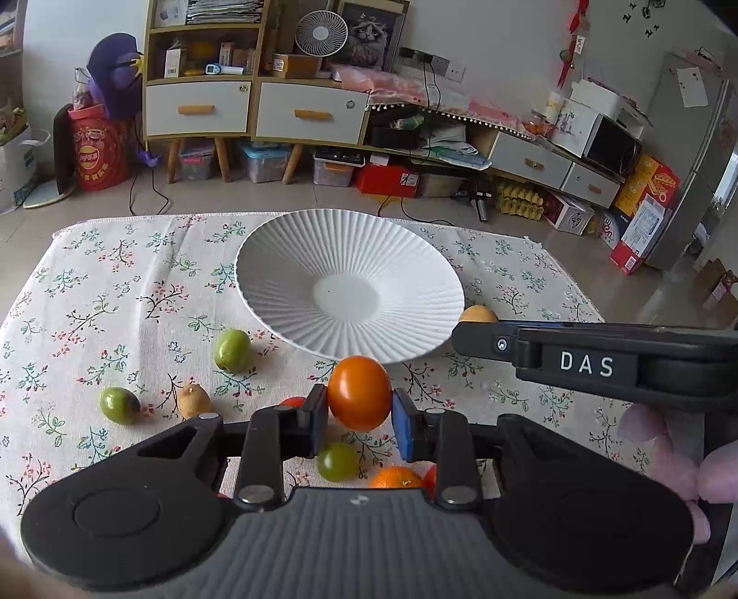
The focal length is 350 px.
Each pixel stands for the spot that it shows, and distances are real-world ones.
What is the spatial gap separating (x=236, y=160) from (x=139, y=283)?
40.32 inches

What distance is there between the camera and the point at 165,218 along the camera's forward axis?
371mm

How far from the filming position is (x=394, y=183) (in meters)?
1.24

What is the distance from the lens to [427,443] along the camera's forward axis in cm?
10.1

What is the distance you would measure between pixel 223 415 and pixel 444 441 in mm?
191

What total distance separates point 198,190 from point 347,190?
0.55m

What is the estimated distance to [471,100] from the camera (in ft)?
3.59

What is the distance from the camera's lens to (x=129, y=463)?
0.06 meters

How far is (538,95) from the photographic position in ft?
4.05

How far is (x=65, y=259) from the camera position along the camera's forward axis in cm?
29.1

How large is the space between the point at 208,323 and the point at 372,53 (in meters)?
1.29

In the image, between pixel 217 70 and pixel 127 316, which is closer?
pixel 127 316

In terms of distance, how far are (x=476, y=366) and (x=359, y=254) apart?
0.17m

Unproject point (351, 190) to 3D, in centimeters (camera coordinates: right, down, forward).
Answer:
(-2.7, -47.6, 124.6)

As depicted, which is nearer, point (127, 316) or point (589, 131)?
point (127, 316)

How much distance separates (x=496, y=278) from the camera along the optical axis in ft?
1.41

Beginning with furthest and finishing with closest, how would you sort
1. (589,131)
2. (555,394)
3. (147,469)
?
(589,131) → (555,394) → (147,469)

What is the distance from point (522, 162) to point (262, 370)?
1.42 meters

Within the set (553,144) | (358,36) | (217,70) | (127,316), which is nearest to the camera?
(127,316)

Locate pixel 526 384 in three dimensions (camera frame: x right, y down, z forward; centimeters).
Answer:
(16.5, 6.8, 30.6)

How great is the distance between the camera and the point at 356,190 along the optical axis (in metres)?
1.25

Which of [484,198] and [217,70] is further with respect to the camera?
[484,198]

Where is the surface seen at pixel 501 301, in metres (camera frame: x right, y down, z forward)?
(0.174, -0.017, 0.397)
